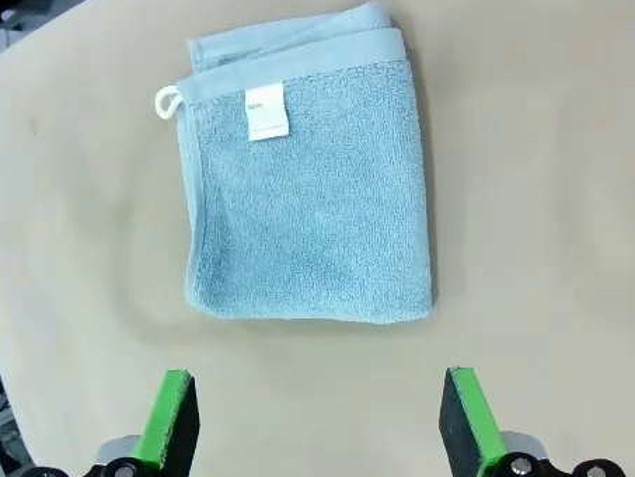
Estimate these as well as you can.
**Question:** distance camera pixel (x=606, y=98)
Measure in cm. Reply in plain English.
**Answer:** From the lens, pixel (x=606, y=98) is about 23.4 cm away.

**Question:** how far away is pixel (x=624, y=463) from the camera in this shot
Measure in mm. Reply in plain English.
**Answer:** The distance between the lens and pixel (x=624, y=463) is 264 mm.

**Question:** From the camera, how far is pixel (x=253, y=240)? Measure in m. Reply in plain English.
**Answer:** Pixel (x=253, y=240) is at a depth of 0.354 m.

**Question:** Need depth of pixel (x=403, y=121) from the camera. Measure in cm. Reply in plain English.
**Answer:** From the lens, pixel (x=403, y=121) is about 27.8 cm away.

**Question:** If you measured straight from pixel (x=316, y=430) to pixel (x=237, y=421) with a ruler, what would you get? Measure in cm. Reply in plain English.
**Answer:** Measured point to point, pixel (x=316, y=430) and pixel (x=237, y=421) are 7.9 cm apart.

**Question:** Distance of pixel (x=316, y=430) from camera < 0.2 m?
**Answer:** no

